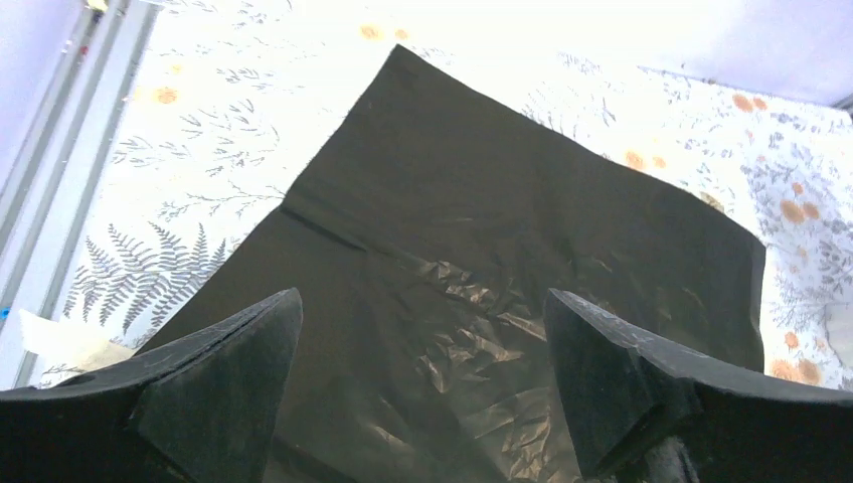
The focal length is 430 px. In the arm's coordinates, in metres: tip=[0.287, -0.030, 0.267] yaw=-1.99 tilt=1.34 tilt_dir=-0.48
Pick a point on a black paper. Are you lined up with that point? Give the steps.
Black paper: at (454, 211)
Spot straight below the gripper: (352, 393)
Error right in the image ≈ 0.095 m
Error up in the image ≈ 0.190 m
Image right, in the arm's axes = (cos(yaw), sin(yaw)) = (cos(-1.99), sin(-1.99)) = (-0.407, -0.913)
Image up, in the arm's axes = (-sin(yaw), cos(yaw)) = (0.913, -0.407)
Move = error right · image right + error up · image up = 0.095 · (-0.407, -0.913) + 0.190 · (0.913, -0.407) = (0.135, -0.164) m
New position = tip + move = (0.287, -0.030) + (0.135, -0.164) = (0.422, -0.194) m
Length of the move = √(0.135² + (-0.164)²) = 0.212 m
Lined up (within 0.02 m)? 0.212 ≥ 0.02, so no
